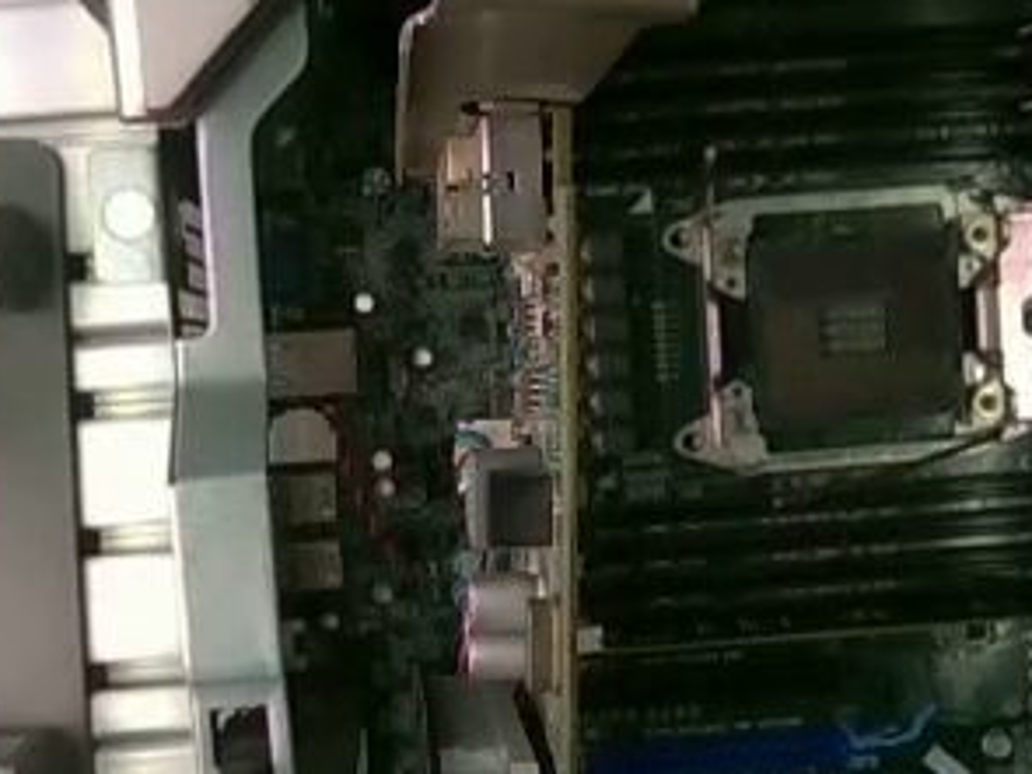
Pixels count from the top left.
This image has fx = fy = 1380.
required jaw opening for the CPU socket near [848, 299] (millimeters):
79
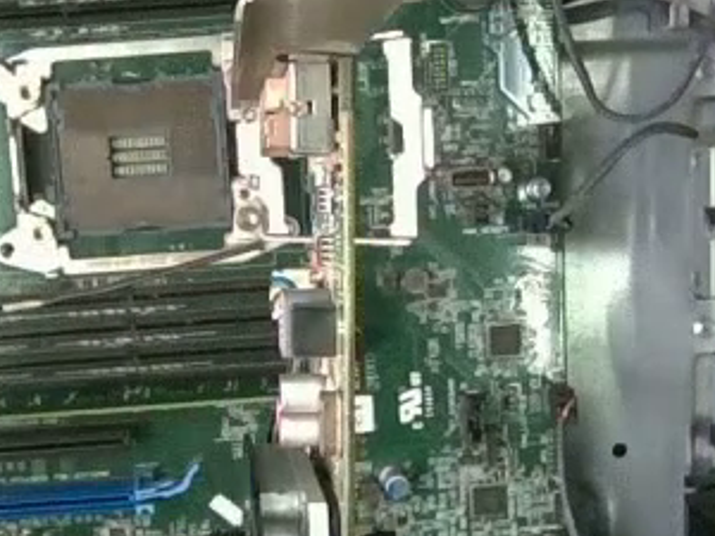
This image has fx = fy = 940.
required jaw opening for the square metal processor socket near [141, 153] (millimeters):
56
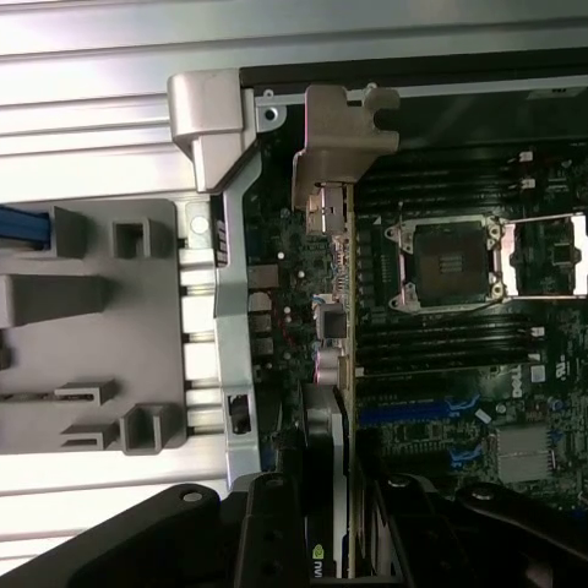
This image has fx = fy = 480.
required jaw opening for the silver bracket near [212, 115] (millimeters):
42
